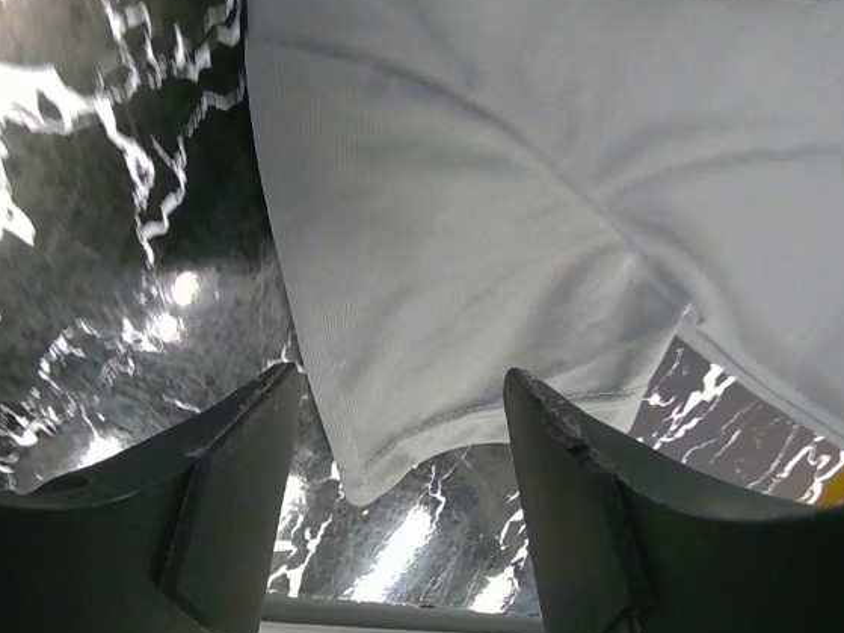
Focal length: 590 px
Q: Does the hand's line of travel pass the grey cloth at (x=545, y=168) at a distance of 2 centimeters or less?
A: no
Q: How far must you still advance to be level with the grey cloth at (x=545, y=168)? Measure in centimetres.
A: about 7.9 centimeters
